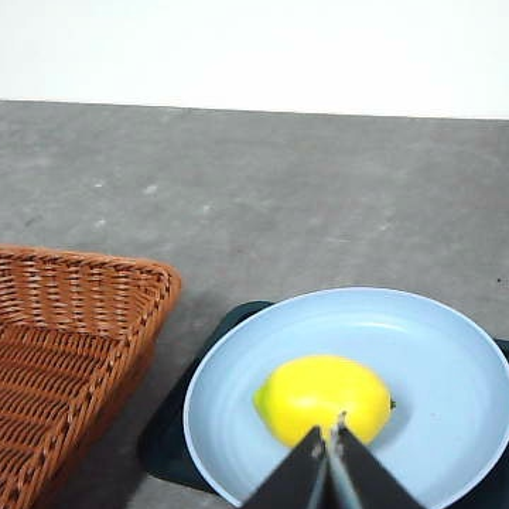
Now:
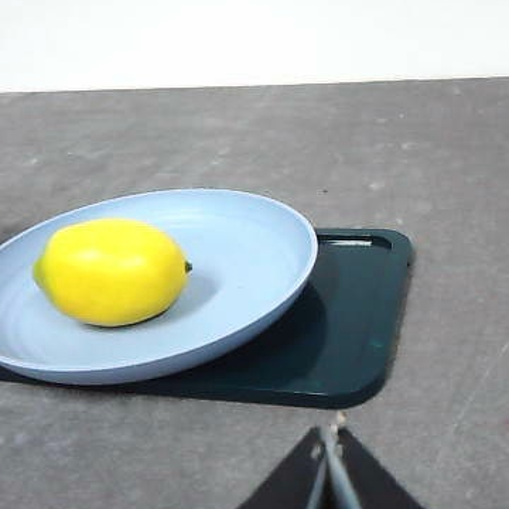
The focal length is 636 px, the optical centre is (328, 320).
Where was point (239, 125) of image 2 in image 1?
[400, 174]
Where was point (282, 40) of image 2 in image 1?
[444, 75]
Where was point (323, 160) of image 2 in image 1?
[492, 235]
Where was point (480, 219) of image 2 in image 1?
out of view
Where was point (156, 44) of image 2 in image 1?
[314, 72]
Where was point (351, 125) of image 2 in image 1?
out of view
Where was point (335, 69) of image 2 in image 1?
[497, 107]
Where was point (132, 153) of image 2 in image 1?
[298, 206]
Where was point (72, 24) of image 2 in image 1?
[234, 49]
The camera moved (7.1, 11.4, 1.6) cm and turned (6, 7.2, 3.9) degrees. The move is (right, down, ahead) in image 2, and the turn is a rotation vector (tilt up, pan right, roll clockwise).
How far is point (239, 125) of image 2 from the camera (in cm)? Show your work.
Match in image 1: (400, 174)
Lens distortion: small
With the camera's turn undone = (400, 174) rotated by (-6, -7.2, -3.9) degrees = (312, 242)
Shift in y = 242 − 125 = 117 px
Pixels from centre = 242 − 320 = -78 px
Depth = (focal length × move down − pixels from centre × move ahead) ÷ shift = (636 × 11.4 − (-78) × 1.6) ÷ 117 = (7250.4 − (-124.8)) ÷ 117 = 7375.2 ÷ 117 = 63.0 cm
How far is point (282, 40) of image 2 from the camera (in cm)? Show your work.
Match in image 1: (444, 75)
Lens distortion: small
With the camera's turn undone = (444, 75) rotated by (-6, -7.2, -3.9) degrees = (346, 147)
Shift in y = 147 − 40 = 107 px
Pixels from centre = 147 − 320 = -173 px
Depth = (focal length × move down − pixels from centre × move ahead) ÷ shift = (636 × 11.4 − (-173) × 1.6) ÷ 107 = (7250.4 − (-276.8)) ÷ 107 = 7527.2 ÷ 107 = 70.3 cm
